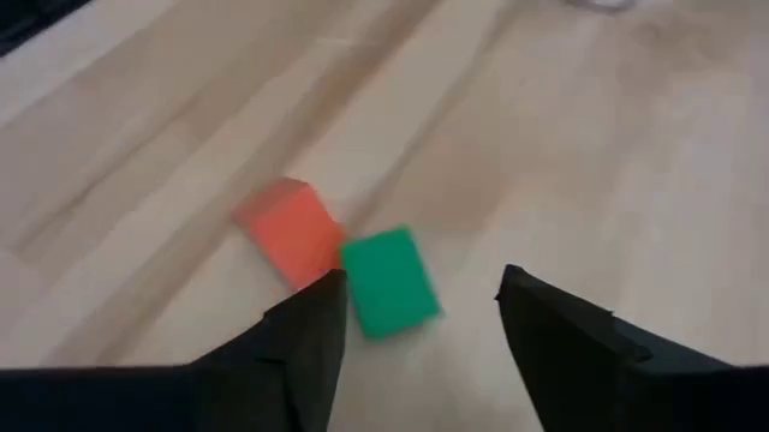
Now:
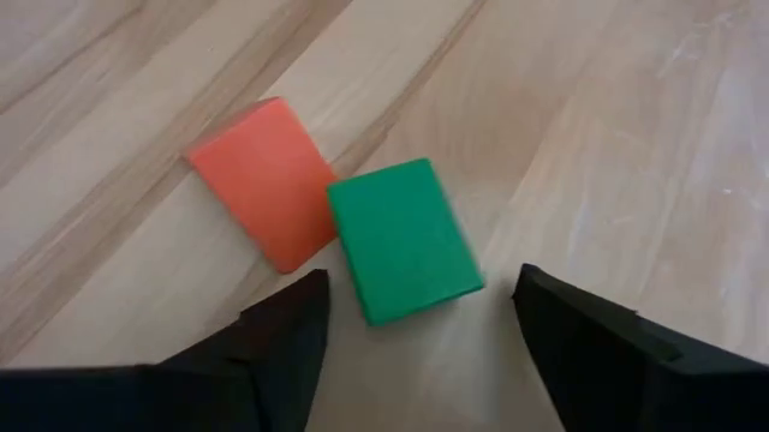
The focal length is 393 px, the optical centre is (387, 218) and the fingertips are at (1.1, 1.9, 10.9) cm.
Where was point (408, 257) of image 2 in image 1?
[393, 296]
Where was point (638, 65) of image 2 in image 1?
[575, 146]
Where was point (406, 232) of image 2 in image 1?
[392, 280]
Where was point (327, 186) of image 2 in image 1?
[339, 247]
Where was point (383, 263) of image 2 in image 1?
[376, 300]
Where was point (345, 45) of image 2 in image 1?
[351, 133]
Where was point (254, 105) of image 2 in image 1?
[287, 185]
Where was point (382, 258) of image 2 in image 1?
[375, 297]
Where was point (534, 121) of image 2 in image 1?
[491, 191]
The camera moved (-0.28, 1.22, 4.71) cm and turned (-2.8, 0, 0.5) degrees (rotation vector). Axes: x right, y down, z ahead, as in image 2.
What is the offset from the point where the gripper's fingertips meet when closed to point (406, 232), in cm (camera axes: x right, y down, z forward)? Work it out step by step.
In image 1: (392, 280)
Lens distortion: small
Without the rotation = (392, 280) rotated by (2.8, 0, -0.5) degrees = (392, 260)
Parallax in y = 260 - 232 = 28 px
Pixels from centre = 260 - 218 = 42 px
Depth = (focal length * move down - pixels from centre * move ahead) / parallax = (393 * 1.22 - 42 * 4.71) / 28 = (479.46 - 197.82) / 28 = 281.64 / 28 = 10.1 cm
Right of the camera = (x - centre x) * depth / focal length = (406 - 387) * 10.1 / 393 = 0.5 cm
Down from the camera = (y - centre y) * depth / focal length = (232 - 218) * 10.1 / 393 = 0.4 cm
From the fingertips = (right, down, depth) - fingertips = (0.5, 0.4, 10.1) - (1.1, 1.9, 10.9) = (-0.6, -1.5, -0.8) cm
Between the fingers? maybe
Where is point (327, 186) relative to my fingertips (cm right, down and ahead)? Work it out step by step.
In image 1: (339, 247)
Lens distortion: small
Without the rotation = (339, 247) rotated by (2.8, 0, -0.5) degrees = (339, 228)
Parallax in y = 228 - 186 = 42 px
Pixels from centre = 228 - 218 = 10 px
Depth = (focal length * move down - pixels from centre * move ahead) / parallax = (393 * 1.22 - 10 * 4.71) / 42 = (479.46 - 47.1) / 42 = 432.36 / 42 = 10.3 cm
Right of the camera = (x - centre x) * depth / focal length = (327 - 387) * 10.3 / 393 = -1.6 cm
Down from the camera = (y - centre y) * depth / focal length = (186 - 218) * 10.3 / 393 = -0.8 cm
From the fingertips = (right, down, depth) - fingertips = (-1.6, -0.8, 10.3) - (1.1, 1.9, 10.9) = (-2.7, -2.7, -0.6) cm
Between the fingers? no
